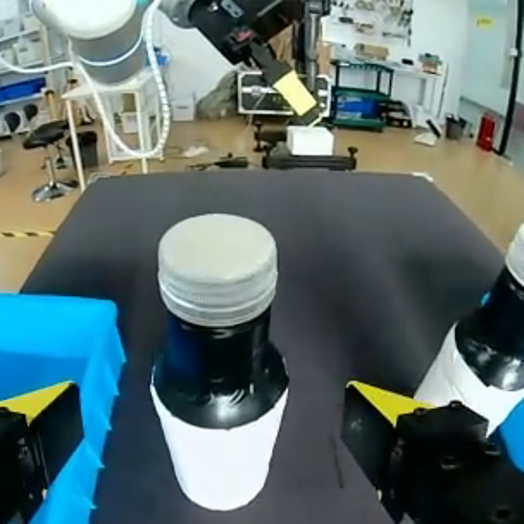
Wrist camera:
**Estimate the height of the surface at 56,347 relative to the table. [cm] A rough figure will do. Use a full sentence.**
Relative to the table, the height of the surface at 56,347 is 2 cm.

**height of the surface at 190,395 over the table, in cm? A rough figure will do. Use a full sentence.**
Relative to the table, the height of the surface at 190,395 is 14 cm.

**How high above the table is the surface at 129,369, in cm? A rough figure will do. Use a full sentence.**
The surface at 129,369 is 0 cm above the table.

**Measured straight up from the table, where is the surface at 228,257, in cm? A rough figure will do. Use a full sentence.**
Relative to the table, the height of the surface at 228,257 is 20 cm.

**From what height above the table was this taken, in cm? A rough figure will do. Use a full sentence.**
The camera is 26 cm above the table.

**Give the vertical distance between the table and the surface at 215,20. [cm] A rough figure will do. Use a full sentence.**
The surface at 215,20 is 28 cm above the table.

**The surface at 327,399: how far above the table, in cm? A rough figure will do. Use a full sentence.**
Measured up from the table, the surface at 327,399 is at 0 cm.

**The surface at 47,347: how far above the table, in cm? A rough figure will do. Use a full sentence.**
The surface at 47,347 is 2 cm above the table.

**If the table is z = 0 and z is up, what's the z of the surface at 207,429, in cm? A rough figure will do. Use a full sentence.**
Relative to the table, the height of the surface at 207,429 is 13 cm.

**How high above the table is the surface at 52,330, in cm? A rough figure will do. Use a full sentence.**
Relative to the table, the height of the surface at 52,330 is 5 cm.

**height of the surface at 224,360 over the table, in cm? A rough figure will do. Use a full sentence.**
The surface at 224,360 is 16 cm above the table.

